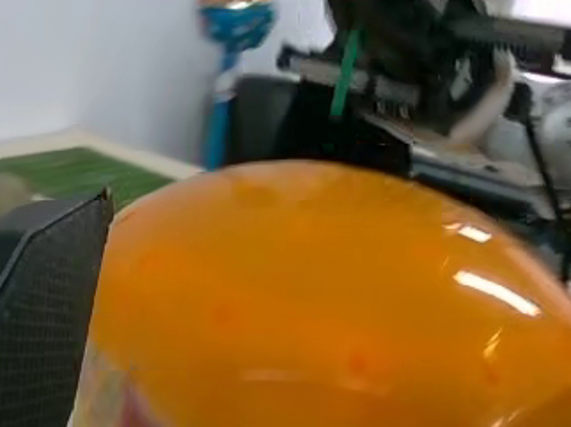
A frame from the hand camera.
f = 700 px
[INFO] the spot at pixel [16, 179] depth (from camera): 578 millimeters
[INFO] viewer distance to the spot at pixel [453, 82]: 287 millimeters
[INFO] lens-to-spot at pixel [34, 247] distance: 75 millimeters
[INFO] point-to-point distance the spot at pixel [453, 82]–the spot at pixel [16, 179]: 412 millimeters
[INFO] depth of the spot at pixel [71, 351]: 87 millimeters
[INFO] line length the spot at pixel [34, 247] to the spot at pixel [86, 271]: 20 millimeters
